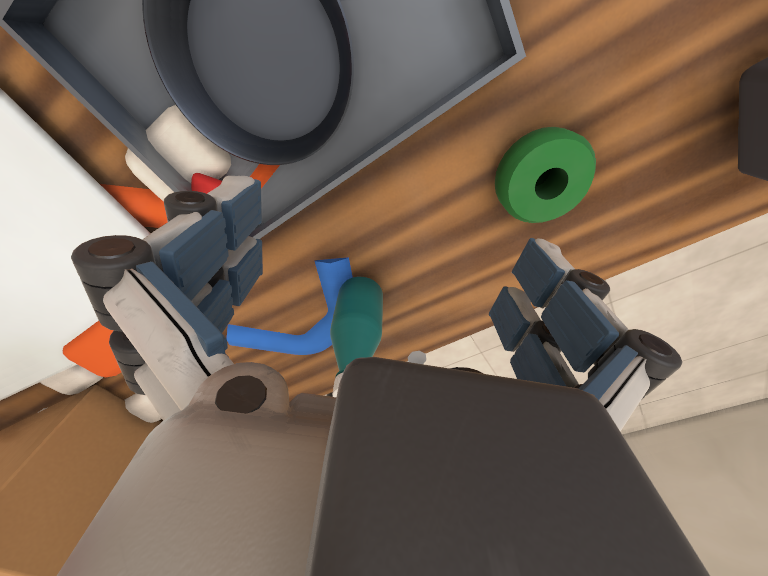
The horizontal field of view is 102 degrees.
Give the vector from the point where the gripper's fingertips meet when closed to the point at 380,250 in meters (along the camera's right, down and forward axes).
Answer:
(-0.007, -0.027, 0.206)

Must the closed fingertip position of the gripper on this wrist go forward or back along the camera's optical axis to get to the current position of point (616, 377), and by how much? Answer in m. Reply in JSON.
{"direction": "back", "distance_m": 0.072}

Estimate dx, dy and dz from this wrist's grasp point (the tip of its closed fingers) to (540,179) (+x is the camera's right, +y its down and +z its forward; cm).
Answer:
(15.1, -9.1, 15.5)

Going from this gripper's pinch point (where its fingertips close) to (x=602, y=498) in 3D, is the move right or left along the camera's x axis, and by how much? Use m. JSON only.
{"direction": "right", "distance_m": 0.016}

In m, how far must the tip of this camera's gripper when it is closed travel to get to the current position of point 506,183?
0.182

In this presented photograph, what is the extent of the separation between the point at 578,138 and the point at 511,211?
0.074m

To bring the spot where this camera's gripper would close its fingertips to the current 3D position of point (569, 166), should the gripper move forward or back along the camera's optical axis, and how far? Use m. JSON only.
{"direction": "forward", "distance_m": 0.113}

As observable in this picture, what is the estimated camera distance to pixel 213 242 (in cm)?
9.9

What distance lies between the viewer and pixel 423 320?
1.366 feet

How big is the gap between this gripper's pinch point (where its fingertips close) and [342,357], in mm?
169

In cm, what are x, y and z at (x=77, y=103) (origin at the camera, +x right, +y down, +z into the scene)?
(-27.0, -16.3, 27.3)

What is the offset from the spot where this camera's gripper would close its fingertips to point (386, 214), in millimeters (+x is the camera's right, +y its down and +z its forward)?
(0, -63, 180)

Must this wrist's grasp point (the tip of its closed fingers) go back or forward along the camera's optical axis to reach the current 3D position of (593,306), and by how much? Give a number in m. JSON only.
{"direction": "back", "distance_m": 0.046}

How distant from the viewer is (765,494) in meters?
1.506

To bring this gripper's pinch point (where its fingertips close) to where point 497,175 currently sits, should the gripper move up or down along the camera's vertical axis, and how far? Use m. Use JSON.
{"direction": "up", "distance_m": 0.089}

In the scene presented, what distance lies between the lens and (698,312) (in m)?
1.379

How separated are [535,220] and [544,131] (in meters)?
0.076

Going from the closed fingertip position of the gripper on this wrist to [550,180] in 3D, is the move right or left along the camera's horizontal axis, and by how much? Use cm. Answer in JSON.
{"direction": "right", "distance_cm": 15.7}

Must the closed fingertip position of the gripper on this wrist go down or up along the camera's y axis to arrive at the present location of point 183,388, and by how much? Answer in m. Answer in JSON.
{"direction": "down", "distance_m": 0.034}

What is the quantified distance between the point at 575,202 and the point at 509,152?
2.99 inches
